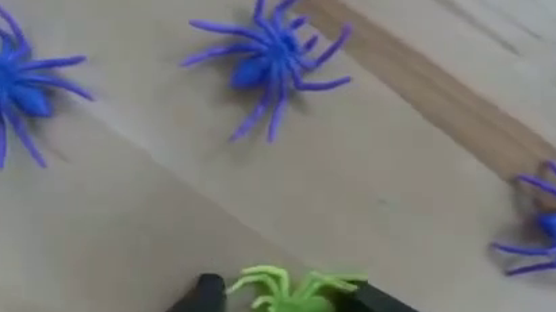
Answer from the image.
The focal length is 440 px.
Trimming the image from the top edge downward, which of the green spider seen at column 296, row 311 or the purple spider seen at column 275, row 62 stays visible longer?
the green spider
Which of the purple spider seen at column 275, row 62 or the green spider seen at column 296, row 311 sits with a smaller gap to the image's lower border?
the green spider
